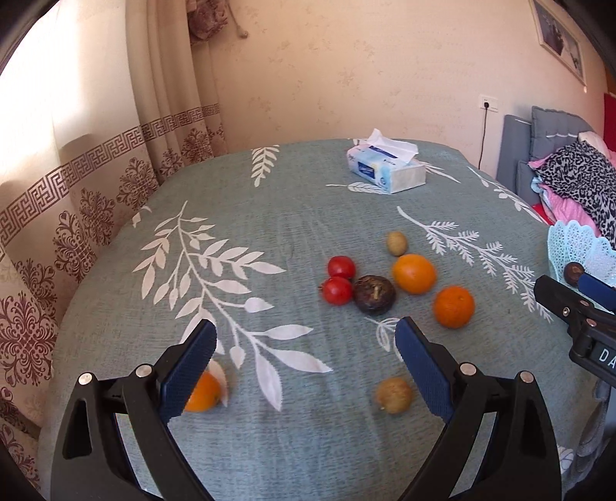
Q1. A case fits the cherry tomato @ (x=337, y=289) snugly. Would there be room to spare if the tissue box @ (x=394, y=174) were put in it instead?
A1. No.

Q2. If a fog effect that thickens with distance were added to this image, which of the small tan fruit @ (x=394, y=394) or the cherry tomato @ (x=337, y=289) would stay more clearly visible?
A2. The small tan fruit.

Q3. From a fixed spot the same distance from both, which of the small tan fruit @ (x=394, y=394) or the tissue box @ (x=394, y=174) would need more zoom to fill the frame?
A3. The small tan fruit.

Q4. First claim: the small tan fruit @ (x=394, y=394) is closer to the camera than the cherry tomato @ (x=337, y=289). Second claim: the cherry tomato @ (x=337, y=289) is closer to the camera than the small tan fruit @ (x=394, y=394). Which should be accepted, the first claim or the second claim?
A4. The first claim.

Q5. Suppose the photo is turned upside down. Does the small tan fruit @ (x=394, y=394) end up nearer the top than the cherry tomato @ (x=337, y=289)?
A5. Yes.

